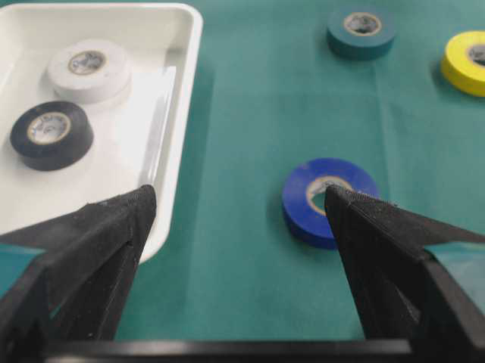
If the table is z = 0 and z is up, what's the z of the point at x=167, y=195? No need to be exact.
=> Relative to the table, the height of the point at x=167, y=195 is 41 millimetres.
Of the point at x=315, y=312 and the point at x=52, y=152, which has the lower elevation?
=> Of the point at x=315, y=312 and the point at x=52, y=152, the point at x=315, y=312 is lower.
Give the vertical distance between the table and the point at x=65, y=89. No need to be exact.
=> Measured up from the table, the point at x=65, y=89 is at 19 millimetres.
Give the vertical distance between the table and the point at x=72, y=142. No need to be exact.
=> The point at x=72, y=142 is 21 millimetres above the table.
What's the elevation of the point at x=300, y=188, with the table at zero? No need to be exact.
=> Measured up from the table, the point at x=300, y=188 is at 19 millimetres.
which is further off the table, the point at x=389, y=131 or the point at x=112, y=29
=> The one that's higher is the point at x=112, y=29.
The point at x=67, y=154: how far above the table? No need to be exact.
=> Relative to the table, the height of the point at x=67, y=154 is 17 millimetres.
